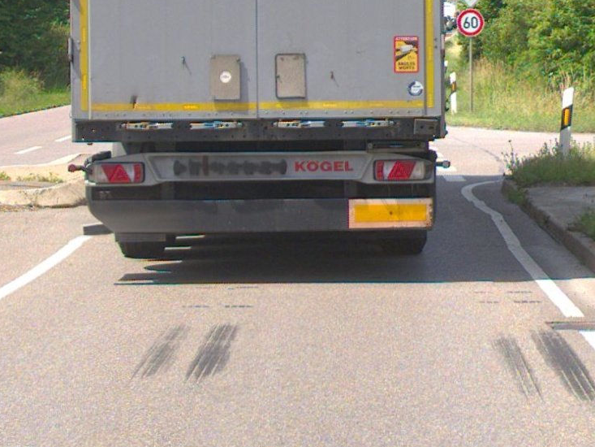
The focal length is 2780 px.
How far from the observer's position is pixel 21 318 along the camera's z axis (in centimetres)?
1650

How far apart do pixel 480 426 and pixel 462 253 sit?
9.64 metres

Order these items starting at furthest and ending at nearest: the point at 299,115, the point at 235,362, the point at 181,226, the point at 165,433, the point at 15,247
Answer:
1. the point at 15,247
2. the point at 299,115
3. the point at 181,226
4. the point at 235,362
5. the point at 165,433

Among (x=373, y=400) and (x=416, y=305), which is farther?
(x=416, y=305)

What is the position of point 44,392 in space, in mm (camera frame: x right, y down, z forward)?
(-1170, 776, 12944)

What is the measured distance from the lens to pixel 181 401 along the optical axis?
1266 centimetres

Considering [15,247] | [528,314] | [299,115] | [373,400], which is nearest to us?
[373,400]

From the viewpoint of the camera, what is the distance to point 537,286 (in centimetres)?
1876

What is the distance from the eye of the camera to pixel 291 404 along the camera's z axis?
12672mm

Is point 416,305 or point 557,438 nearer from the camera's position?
point 557,438

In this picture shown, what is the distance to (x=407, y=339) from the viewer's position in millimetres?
15371

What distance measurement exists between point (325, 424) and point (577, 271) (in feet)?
26.8

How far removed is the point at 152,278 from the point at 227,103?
5.10 ft

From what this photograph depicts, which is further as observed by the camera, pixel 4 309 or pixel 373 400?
pixel 4 309

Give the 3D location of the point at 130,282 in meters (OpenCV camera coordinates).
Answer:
(-1.13, 0.40, 18.94)

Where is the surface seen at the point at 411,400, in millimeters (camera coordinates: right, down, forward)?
(524, 801, 12742)

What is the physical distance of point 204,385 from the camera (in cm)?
1333

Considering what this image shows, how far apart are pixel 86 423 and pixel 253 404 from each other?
994 mm

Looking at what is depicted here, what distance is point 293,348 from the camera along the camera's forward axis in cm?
1496

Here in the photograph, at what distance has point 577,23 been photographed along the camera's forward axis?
2860 inches

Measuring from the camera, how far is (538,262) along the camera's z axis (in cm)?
2059

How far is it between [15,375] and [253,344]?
1.72 m

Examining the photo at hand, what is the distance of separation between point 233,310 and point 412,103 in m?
1.92
